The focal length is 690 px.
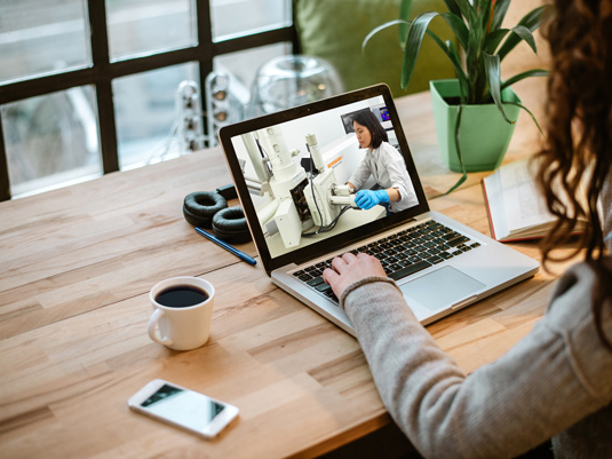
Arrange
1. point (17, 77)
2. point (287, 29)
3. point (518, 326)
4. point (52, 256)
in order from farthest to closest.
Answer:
1. point (287, 29)
2. point (17, 77)
3. point (52, 256)
4. point (518, 326)

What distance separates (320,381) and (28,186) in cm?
172

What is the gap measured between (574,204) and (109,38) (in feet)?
5.80

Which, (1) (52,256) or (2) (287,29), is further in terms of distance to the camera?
(2) (287,29)

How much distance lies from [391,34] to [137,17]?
2.74 ft

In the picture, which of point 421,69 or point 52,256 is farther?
point 421,69

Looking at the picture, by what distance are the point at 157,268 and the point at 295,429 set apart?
47cm

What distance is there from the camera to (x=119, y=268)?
1.19 m

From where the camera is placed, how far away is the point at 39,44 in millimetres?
2147

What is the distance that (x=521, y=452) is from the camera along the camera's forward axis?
2.51 ft

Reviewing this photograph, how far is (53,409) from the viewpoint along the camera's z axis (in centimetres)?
88

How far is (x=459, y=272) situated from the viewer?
3.71 ft

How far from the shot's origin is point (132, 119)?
8.06 ft

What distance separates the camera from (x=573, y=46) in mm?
705

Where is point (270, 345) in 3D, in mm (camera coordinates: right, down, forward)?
(-51, 166, 995)

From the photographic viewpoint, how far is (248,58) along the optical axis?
2.56 metres

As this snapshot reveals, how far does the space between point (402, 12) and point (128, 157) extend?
1.30m

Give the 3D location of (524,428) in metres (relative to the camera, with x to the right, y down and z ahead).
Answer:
(0.23, 0.21, 0.74)

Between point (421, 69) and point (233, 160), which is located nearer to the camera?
point (233, 160)

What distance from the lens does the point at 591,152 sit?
0.75 metres

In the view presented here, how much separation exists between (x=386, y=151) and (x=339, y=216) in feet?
0.51

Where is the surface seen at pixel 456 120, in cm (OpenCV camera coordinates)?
(32, -23, 146)

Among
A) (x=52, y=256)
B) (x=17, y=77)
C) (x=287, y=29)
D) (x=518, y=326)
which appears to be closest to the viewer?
(x=518, y=326)
